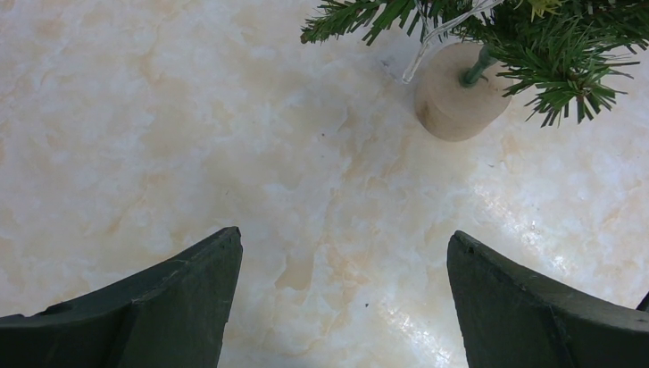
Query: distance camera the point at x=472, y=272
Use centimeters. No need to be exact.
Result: 12 centimeters from the camera.
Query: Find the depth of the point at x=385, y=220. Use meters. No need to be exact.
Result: Approximately 0.35 meters.
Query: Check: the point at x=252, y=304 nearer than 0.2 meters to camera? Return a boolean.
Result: false
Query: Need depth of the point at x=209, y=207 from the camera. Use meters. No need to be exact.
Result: I'd say 0.35 meters.
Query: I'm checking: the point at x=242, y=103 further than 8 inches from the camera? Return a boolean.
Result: true
